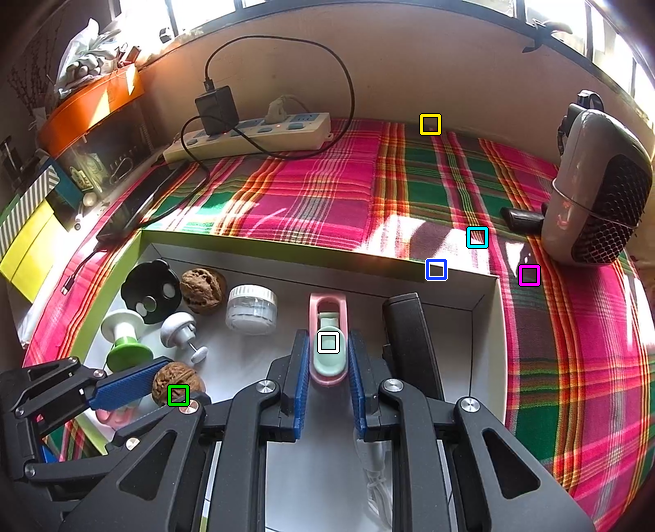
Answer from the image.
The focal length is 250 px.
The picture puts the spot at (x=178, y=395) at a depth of 10 cm.
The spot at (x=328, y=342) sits 11 cm from the camera.
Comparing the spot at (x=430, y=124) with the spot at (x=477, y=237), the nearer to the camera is the spot at (x=477, y=237).
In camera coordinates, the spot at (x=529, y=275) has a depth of 14 cm.
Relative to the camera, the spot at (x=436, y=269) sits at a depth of 11 cm.
